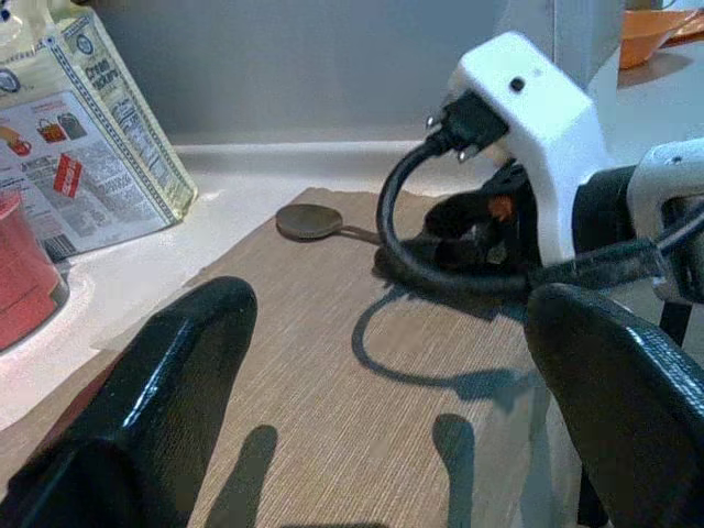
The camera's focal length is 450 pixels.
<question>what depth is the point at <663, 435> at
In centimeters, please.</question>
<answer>6.1 centimeters or so.</answer>
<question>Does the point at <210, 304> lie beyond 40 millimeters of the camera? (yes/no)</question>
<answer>yes</answer>
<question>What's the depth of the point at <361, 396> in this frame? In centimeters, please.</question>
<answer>The point at <361, 396> sits about 20.4 centimeters away.</answer>
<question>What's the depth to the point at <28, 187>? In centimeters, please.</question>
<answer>38.0 centimeters or so.</answer>
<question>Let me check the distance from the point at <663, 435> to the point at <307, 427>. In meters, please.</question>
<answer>I get 0.159 meters.</answer>
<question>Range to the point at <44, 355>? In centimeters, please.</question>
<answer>That's 29.9 centimeters.</answer>
